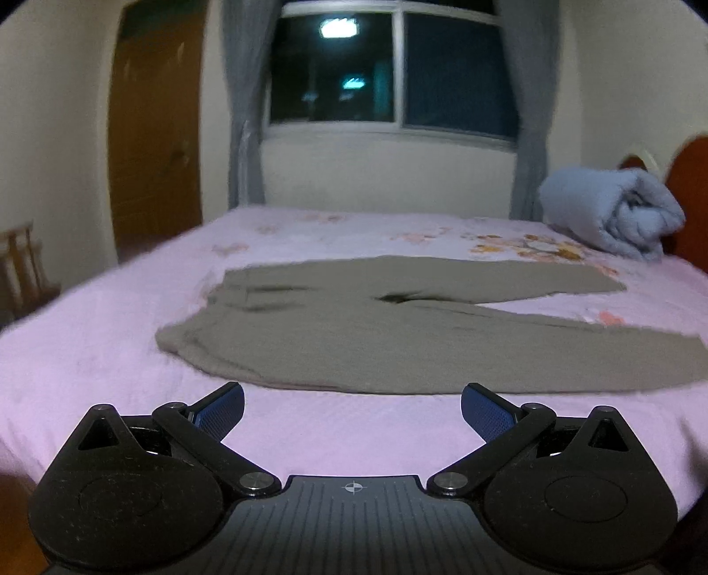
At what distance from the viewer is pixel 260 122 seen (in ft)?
5.553

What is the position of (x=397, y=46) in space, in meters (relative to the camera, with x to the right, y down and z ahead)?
(0.259, -1.578, 1.530)

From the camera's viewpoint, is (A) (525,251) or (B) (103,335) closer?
(B) (103,335)

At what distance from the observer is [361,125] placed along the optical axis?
5.694 feet

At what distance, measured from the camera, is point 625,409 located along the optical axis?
247mm

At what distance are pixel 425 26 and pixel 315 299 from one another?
2.047 metres

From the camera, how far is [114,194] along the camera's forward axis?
5.982 feet

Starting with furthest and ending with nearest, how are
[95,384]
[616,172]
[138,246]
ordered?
[138,246]
[616,172]
[95,384]

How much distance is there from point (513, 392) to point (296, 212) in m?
1.283

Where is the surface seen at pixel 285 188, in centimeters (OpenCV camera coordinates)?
(-40.4, -70.1, 183.5)

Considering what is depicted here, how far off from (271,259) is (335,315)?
35.0 cm

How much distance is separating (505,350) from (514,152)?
6.169 feet

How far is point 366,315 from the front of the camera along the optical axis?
0.431m

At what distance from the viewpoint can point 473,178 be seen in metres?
1.788

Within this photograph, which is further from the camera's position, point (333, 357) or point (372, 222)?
point (372, 222)

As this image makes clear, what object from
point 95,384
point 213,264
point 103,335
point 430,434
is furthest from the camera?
point 213,264

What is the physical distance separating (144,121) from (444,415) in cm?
242.4

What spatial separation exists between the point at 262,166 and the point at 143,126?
96.1cm

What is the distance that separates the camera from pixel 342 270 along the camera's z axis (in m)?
0.596

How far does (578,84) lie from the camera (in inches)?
56.34

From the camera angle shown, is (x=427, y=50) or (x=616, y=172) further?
(x=427, y=50)

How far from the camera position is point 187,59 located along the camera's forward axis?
57.85 inches

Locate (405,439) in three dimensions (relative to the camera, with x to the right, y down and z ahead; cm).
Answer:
(3.9, 10.0, 23.7)
